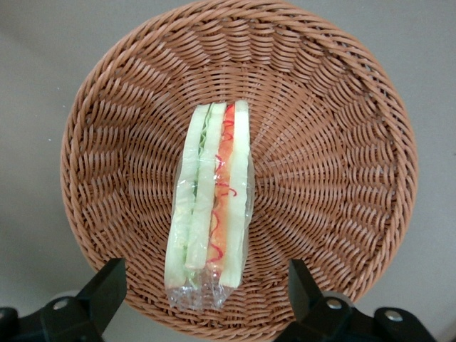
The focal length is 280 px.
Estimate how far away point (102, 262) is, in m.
0.249
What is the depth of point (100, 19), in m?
0.254
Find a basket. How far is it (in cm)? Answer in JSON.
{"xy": [342, 179], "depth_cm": 26.3}
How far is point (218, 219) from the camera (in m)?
0.179
